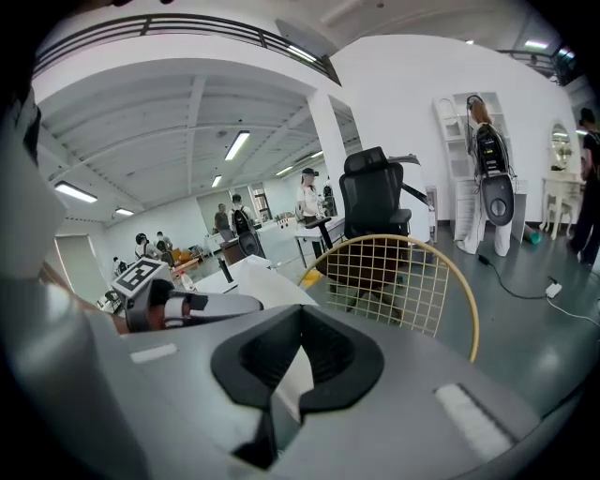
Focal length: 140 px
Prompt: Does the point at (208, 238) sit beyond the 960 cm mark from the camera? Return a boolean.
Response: False

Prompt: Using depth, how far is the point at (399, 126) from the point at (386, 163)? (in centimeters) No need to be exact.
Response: 171 cm

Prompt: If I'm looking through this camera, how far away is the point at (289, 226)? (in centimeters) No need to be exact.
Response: 468 cm

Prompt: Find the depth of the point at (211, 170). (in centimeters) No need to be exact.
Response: 389 cm

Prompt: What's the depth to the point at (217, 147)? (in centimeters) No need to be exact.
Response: 282 cm

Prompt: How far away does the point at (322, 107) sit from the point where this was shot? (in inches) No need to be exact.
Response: 63 in

